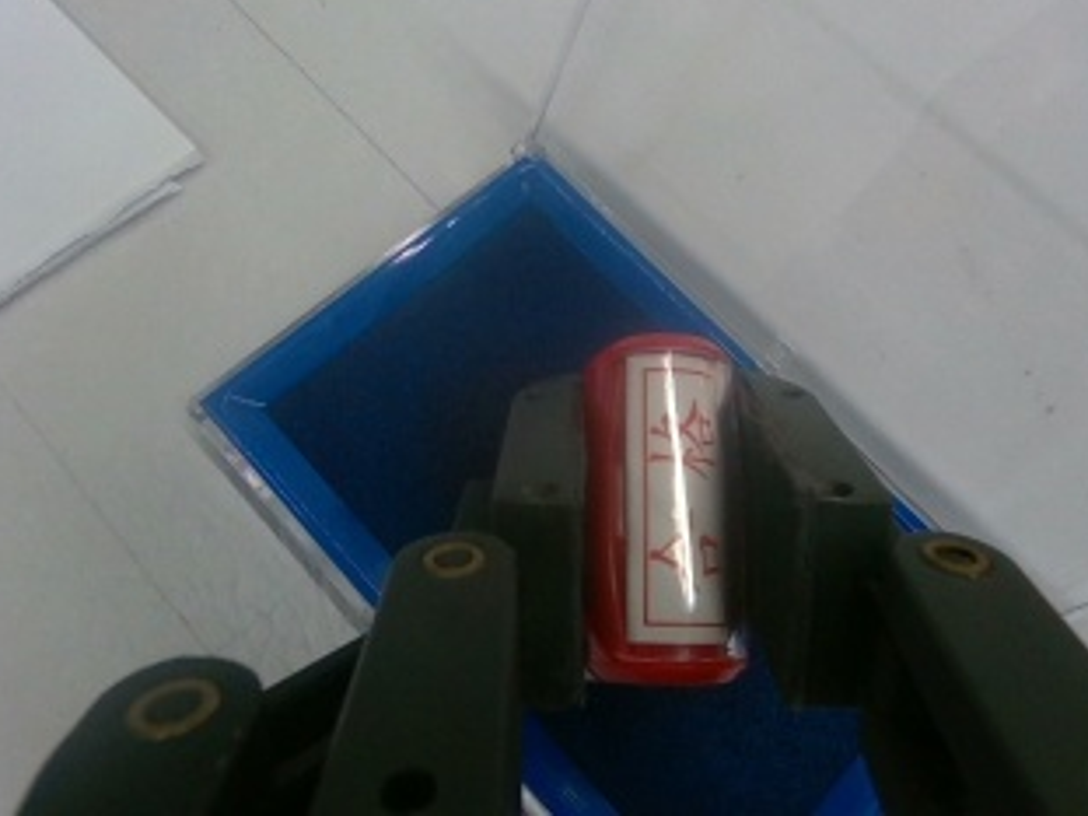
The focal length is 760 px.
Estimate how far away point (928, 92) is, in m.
0.193
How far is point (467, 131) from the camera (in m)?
0.178
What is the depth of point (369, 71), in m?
0.181
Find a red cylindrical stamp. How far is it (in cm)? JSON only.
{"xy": [666, 642], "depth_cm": 8.9}
